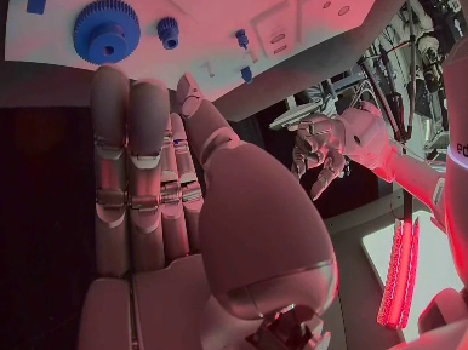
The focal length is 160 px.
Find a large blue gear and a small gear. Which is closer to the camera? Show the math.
Large blue gear: pixel (107, 30), depth ~ 9.6 cm
Small gear: pixel (169, 30), depth ~ 13.4 cm
Compare the depths: 9.6 < 13.4
Closer to the camera: large blue gear
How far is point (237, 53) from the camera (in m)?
0.242
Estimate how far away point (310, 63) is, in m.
0.376
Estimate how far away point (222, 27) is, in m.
0.175
